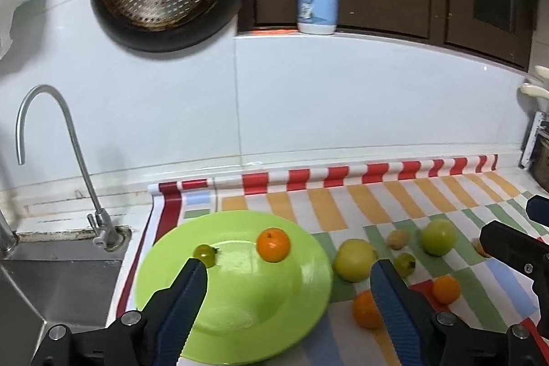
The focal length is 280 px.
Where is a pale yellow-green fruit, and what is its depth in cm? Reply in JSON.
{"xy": [353, 262], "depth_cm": 28.7}
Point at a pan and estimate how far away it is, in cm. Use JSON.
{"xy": [164, 2], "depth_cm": 25.9}
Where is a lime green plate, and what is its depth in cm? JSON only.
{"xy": [260, 307], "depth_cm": 27.6}
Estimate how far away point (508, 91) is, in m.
0.468
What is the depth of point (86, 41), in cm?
28.6
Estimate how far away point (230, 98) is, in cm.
39.1
